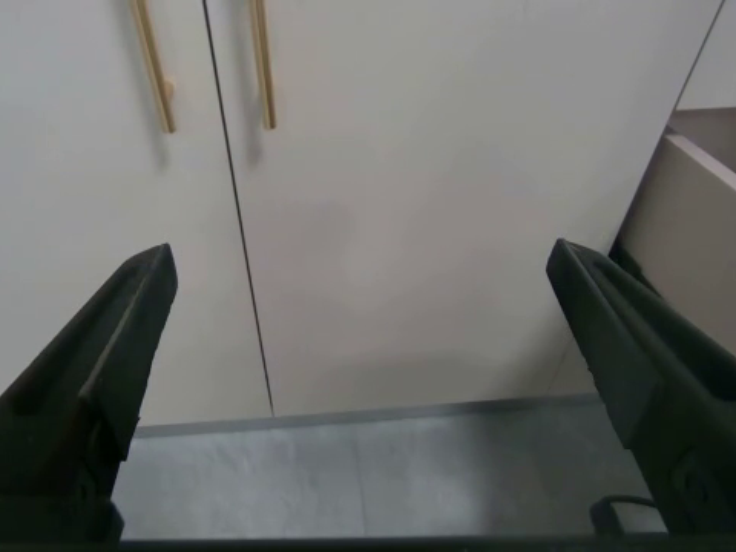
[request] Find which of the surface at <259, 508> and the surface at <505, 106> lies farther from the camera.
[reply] the surface at <259, 508>
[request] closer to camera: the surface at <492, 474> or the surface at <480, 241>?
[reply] the surface at <480, 241>
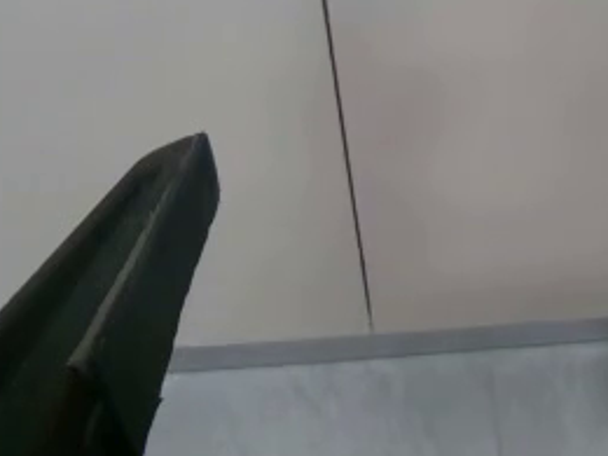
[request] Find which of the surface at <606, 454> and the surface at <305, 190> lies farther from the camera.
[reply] the surface at <606, 454>
